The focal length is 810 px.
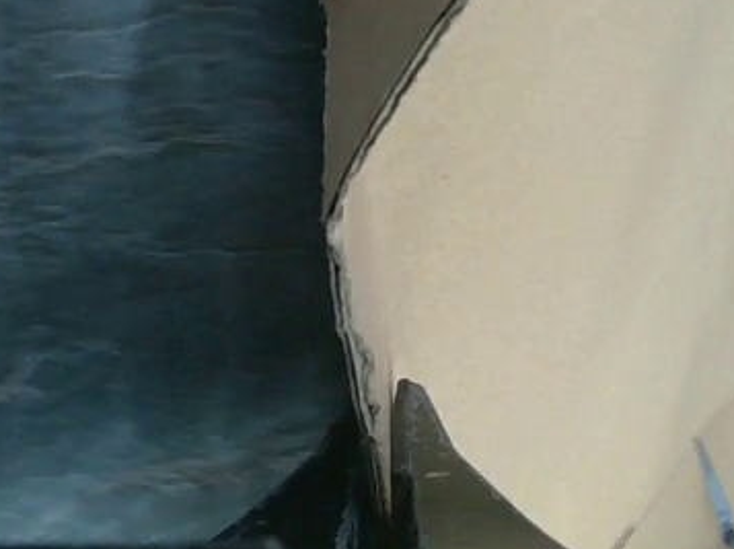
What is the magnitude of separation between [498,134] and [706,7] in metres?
0.101

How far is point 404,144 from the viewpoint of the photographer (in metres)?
0.146

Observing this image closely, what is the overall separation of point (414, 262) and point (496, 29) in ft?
0.155

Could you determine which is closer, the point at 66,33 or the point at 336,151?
the point at 66,33

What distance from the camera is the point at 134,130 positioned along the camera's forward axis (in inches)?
4.32

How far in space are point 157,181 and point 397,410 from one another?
5.2 centimetres

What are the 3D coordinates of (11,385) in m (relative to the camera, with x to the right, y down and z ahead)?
(-0.046, 0.015, 0.106)

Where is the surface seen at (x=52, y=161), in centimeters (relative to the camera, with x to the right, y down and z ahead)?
(-3.9, -1.4, 10.3)

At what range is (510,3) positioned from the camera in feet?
0.513

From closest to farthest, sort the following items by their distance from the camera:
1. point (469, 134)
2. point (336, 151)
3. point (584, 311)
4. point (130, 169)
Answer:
1. point (130, 169)
2. point (336, 151)
3. point (469, 134)
4. point (584, 311)

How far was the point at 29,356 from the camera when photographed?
0.351ft

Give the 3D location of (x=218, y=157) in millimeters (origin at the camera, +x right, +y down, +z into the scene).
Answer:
(-22, -17, 121)

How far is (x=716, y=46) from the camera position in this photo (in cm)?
24.0

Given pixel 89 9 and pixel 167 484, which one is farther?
pixel 167 484

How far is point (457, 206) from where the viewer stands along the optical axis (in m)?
0.165

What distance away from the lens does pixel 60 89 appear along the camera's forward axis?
101 millimetres

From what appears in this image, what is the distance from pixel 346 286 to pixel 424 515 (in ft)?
0.211

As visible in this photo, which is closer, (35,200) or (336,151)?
(35,200)

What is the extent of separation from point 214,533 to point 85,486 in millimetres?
31

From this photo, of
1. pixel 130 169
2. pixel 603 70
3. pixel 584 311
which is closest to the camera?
pixel 130 169

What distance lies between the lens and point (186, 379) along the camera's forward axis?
12.8 cm

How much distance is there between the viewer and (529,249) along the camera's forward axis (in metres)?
0.192

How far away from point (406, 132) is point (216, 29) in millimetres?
43
